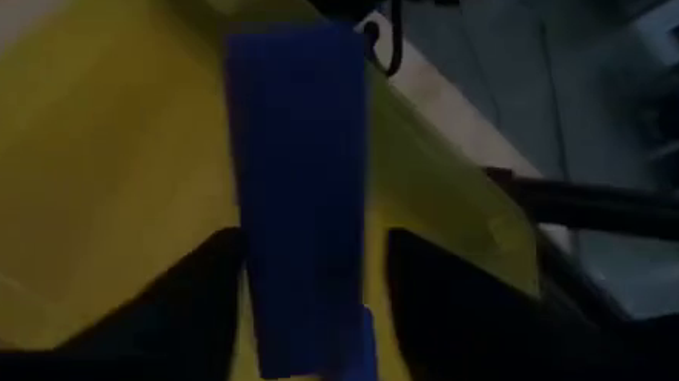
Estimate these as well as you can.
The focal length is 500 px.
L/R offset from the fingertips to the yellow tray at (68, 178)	4 in left
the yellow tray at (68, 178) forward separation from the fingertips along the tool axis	3 in
